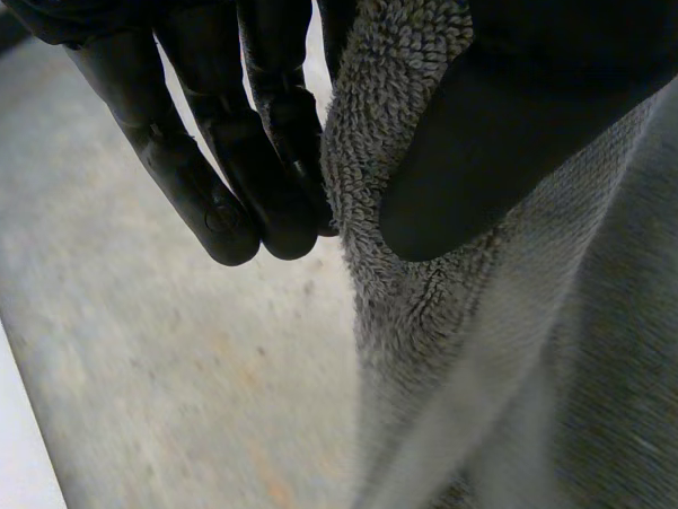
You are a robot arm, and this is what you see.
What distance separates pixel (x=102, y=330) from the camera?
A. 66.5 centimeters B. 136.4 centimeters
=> A
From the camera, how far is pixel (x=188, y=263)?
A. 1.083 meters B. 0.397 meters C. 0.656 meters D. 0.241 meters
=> C
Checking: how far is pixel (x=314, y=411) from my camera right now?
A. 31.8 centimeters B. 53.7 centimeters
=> B
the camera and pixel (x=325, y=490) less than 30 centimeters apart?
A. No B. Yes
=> A
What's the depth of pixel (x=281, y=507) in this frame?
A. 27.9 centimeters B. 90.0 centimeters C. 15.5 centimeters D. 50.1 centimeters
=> D
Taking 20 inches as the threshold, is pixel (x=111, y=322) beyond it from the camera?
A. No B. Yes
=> B
